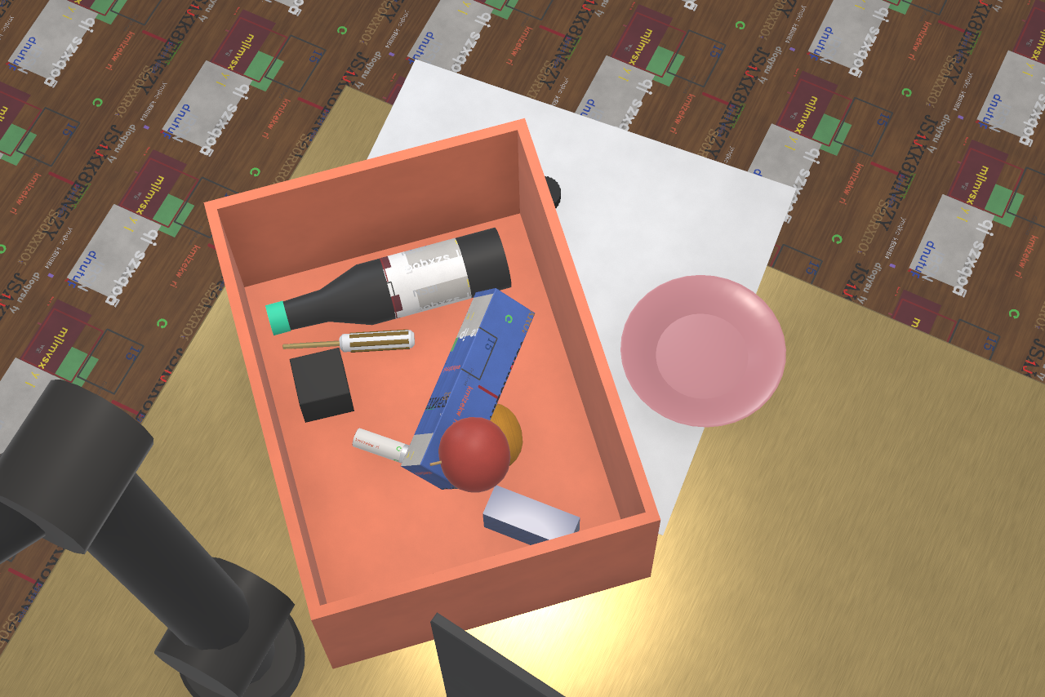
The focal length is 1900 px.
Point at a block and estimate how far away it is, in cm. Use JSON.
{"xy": [526, 517], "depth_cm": 172.1}
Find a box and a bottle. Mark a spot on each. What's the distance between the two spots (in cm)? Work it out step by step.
Box: at (469, 377), depth ≈ 170.1 cm
Bottle: at (401, 284), depth ≈ 179.4 cm
Offset in the image plane ≈ 10.9 cm
Depth offset = 179.4 - 170.1 = 9.3 cm
Total distance = √(offset in the image plane² + depth offset²) = √(10.9² + 9.3²) = 14.3 cm
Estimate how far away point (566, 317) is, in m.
1.748
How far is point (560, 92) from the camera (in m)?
3.000
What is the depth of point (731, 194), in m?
1.894
